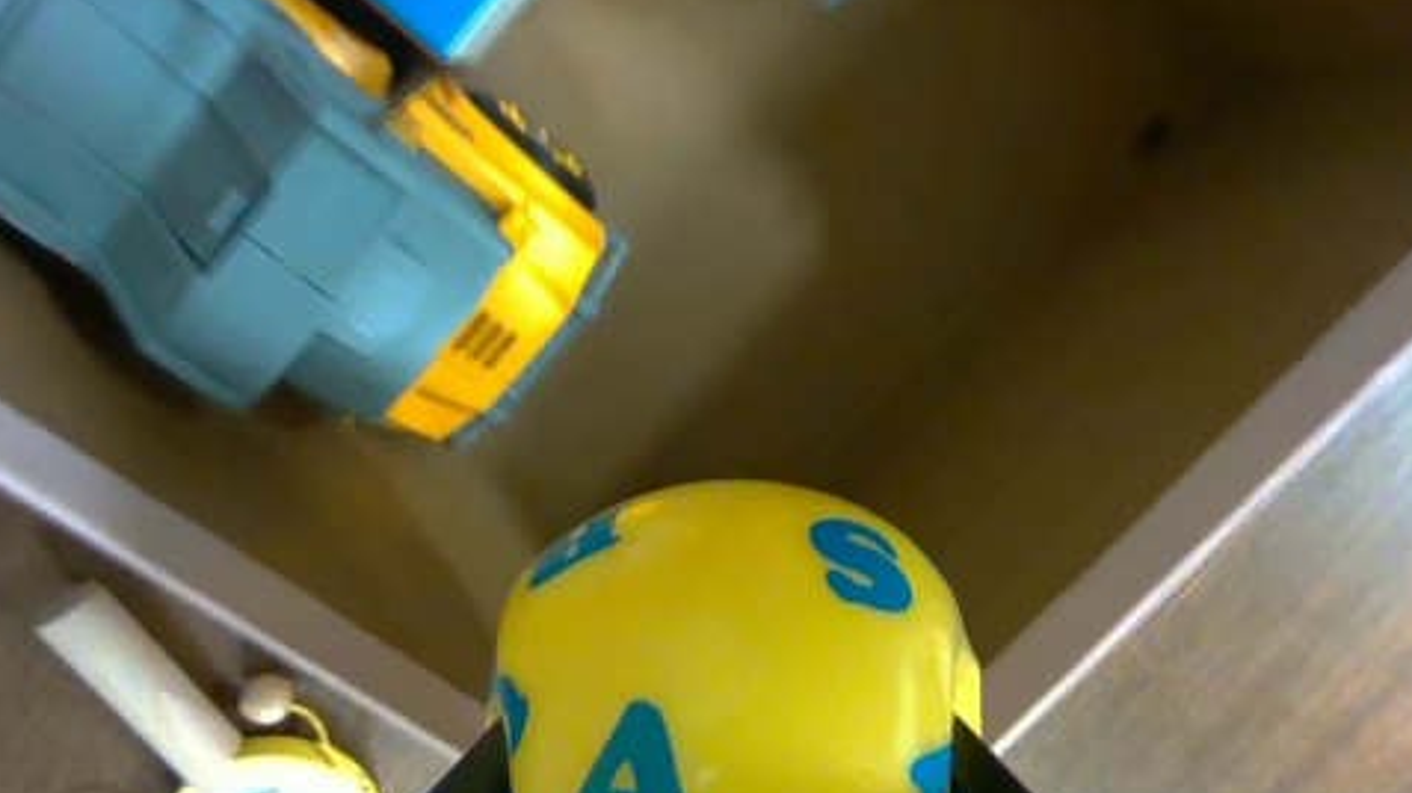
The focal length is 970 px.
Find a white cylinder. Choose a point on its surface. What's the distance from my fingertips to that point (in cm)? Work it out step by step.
Where the fingertips would meet: pixel (727, 762), depth ≈ 9.5 cm
White cylinder: pixel (93, 631), depth ≈ 20.9 cm
Forward = object depth − fingertip depth = 20.9 − 9.5 = 11.4 cm
Right of the fingertips ≈ -14.1 cm
Down from the fingertips ≈ 1.2 cm
Distance = √(forward² + right² + down²) = √(11.4² + (-14.1)² + 1.2²) = 18.2 cm
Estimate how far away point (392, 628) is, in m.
0.14
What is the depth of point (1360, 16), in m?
0.17
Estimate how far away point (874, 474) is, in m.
0.23
